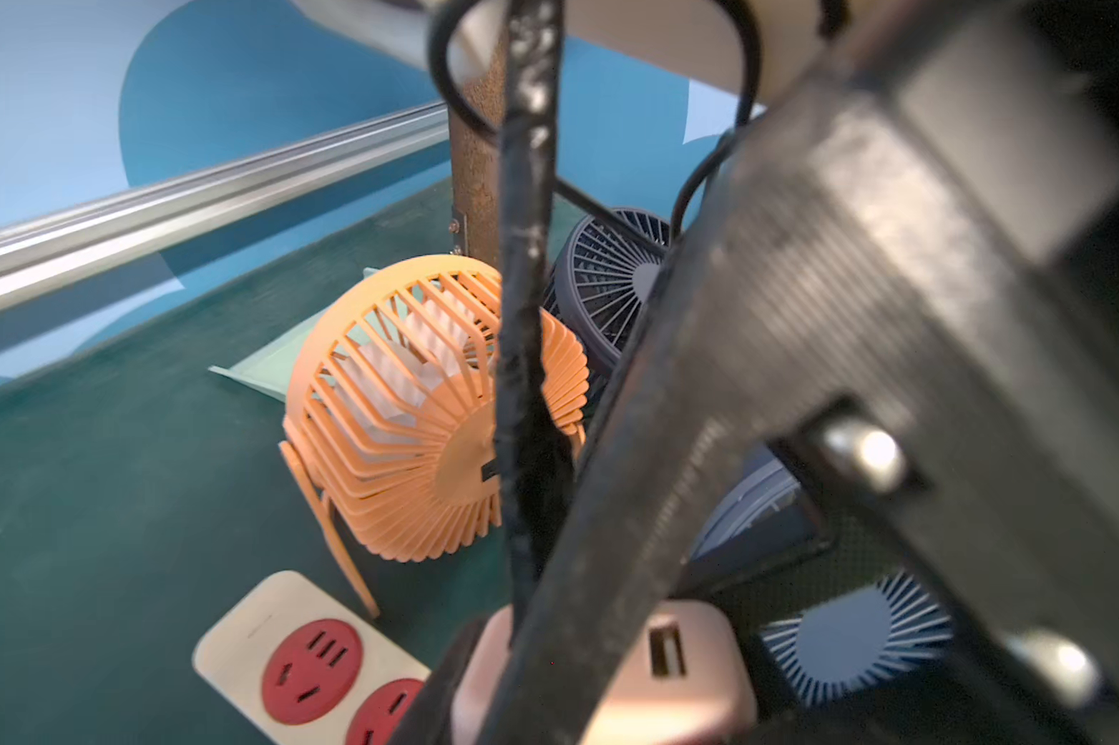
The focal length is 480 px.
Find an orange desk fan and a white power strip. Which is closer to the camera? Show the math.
Orange desk fan: at (387, 452), depth ≈ 17.9 cm
White power strip: at (234, 651), depth ≈ 20.4 cm
Compare the depths: 17.9 < 20.4
Closer to the camera: orange desk fan
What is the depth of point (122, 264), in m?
0.337
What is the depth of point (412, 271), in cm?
18.8
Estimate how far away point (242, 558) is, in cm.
23.3
